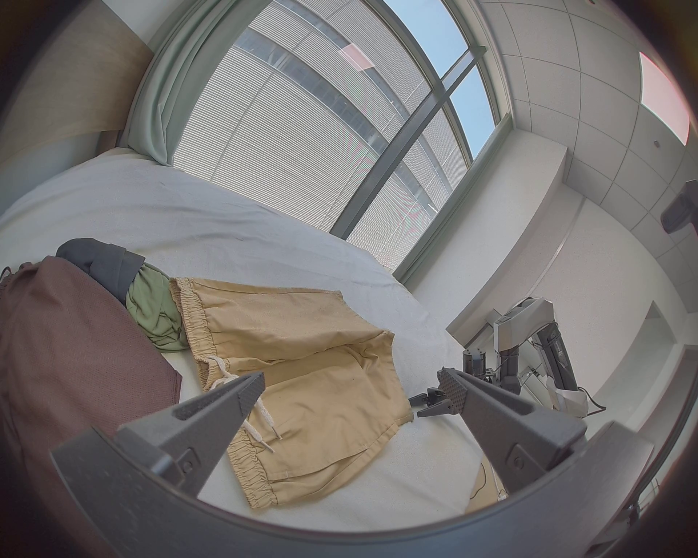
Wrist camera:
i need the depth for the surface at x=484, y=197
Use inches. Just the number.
69.7

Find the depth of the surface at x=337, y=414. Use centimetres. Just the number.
26.2

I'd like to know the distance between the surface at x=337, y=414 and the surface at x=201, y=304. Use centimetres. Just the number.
26.3

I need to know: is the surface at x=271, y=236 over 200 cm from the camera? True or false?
False.

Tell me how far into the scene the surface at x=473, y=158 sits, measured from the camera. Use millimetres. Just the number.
1774

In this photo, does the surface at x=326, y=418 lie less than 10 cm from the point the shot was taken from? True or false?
False.

